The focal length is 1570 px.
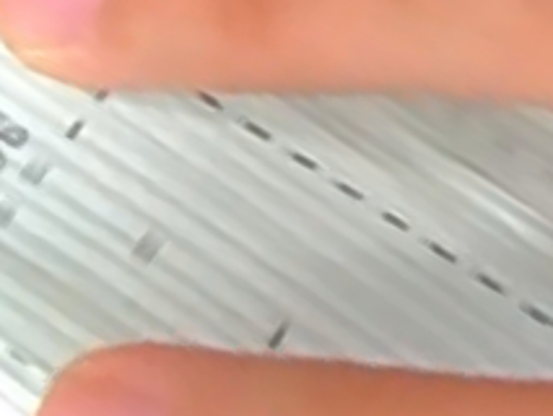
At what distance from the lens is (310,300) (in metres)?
0.104

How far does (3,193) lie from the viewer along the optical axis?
4.11 inches

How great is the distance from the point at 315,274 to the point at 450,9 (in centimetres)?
2.9

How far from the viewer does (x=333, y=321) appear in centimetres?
10.3

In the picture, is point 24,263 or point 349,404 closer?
point 349,404

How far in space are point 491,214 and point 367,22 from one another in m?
0.025

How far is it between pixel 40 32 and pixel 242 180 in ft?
0.055

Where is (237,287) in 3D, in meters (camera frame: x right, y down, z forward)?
(-0.003, 0.005, 0.104)

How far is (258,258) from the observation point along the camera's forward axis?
0.105 meters

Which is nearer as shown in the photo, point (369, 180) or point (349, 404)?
point (349, 404)

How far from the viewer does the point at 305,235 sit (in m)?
0.105

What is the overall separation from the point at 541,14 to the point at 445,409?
1.9 centimetres

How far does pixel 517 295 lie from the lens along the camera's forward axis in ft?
0.344

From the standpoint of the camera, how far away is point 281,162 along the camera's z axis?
0.107 m

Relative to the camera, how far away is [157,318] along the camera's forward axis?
0.103 m

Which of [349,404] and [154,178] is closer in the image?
[349,404]

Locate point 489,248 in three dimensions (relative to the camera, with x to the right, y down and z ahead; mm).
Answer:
(14, 3, 106)

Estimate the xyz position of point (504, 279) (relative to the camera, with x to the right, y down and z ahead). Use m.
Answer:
(0.015, 0.005, 0.105)

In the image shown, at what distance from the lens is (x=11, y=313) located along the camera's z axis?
0.102 meters
